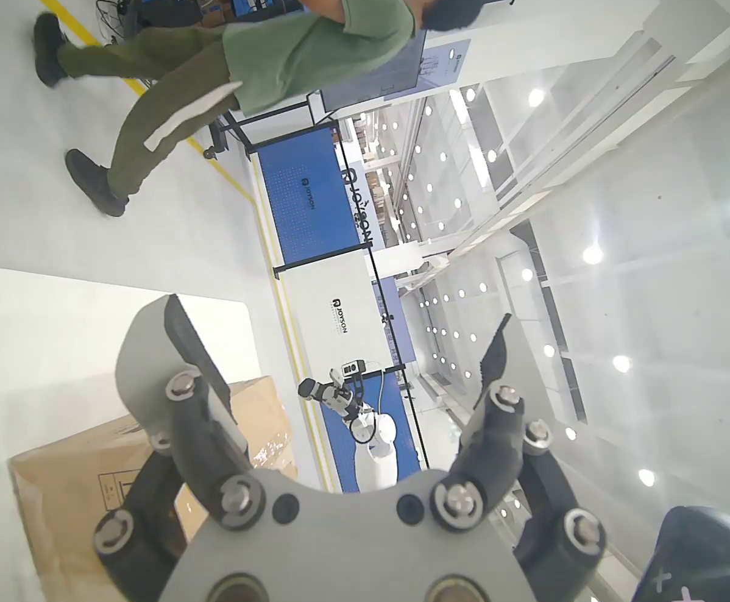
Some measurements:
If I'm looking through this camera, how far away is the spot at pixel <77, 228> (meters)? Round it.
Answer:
About 1.0 meters
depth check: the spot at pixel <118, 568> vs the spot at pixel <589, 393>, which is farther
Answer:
The spot at pixel <589, 393>
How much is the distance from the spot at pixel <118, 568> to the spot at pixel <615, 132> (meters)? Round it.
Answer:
About 4.6 meters
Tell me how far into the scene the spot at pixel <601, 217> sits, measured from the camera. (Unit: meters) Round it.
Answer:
About 4.0 meters
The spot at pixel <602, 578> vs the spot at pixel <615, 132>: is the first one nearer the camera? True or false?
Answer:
False
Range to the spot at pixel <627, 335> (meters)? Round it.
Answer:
About 3.9 meters
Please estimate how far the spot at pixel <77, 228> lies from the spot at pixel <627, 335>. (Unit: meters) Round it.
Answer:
About 5.5 meters
